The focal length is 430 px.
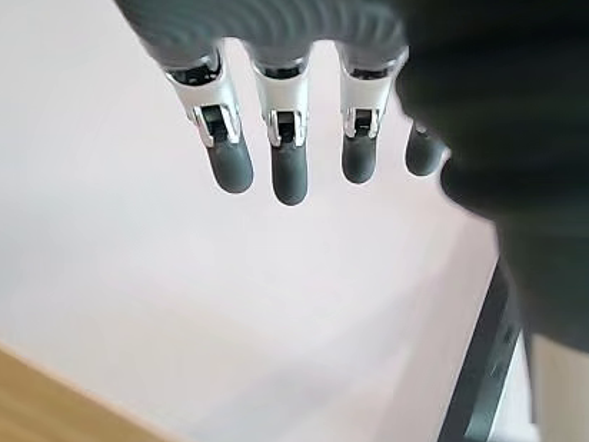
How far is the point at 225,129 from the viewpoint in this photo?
0.441 ft

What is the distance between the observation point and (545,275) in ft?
0.194

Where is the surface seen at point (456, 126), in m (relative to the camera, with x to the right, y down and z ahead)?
(0.021, -0.012, 0.057)

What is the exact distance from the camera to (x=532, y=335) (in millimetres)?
66

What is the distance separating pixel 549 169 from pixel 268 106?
95mm

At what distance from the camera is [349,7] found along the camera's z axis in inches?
2.88

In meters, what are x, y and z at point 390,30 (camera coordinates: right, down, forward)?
(0.018, -0.034, 0.081)

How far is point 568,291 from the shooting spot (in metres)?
0.057

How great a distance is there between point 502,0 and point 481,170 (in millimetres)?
20

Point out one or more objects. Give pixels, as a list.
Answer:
- plain white wall (16, 182)

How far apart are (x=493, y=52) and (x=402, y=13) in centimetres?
1.5

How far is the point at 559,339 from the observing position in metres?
0.061

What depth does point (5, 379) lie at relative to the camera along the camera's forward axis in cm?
13.9

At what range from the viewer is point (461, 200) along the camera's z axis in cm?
6.2
